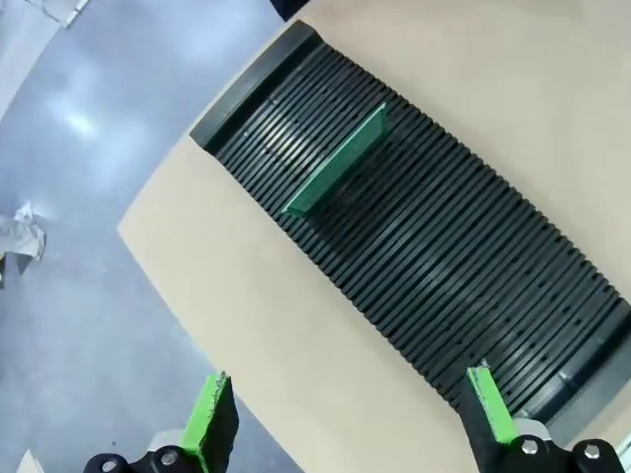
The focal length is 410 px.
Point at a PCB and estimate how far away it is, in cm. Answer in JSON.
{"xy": [335, 161], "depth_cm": 33.6}
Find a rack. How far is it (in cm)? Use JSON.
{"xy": [466, 273], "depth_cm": 35.0}
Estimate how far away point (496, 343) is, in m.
0.336
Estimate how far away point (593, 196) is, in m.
0.345
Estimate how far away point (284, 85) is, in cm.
41.8
